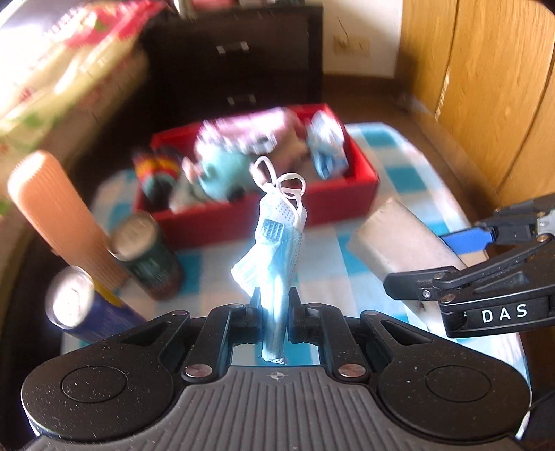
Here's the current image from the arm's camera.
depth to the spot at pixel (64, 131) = 32.5 centimeters
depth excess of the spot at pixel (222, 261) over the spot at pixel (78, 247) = 9.9 centimeters
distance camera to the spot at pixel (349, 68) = 101.5 centimeters
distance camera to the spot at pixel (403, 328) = 7.9 centimeters
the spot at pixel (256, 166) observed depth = 27.3 centimeters
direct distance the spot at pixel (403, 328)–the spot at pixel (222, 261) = 24.6 centimeters
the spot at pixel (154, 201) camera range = 27.7 centimeters
